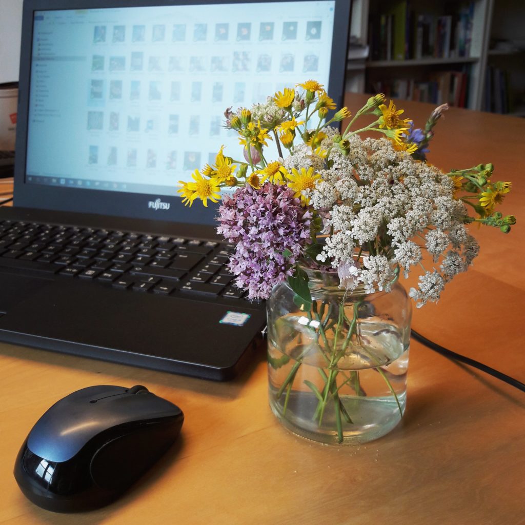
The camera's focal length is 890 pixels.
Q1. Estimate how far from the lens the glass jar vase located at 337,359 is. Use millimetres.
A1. roughly 498 millimetres

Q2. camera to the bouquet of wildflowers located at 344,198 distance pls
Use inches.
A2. roughly 17.4 inches

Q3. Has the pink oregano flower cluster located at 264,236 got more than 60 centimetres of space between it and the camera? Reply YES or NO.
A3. NO

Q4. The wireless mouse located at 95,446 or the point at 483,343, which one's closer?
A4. the wireless mouse located at 95,446

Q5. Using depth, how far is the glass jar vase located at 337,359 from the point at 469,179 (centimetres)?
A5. roughly 12.2 centimetres

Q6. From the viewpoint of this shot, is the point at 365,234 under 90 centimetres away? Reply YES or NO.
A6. YES

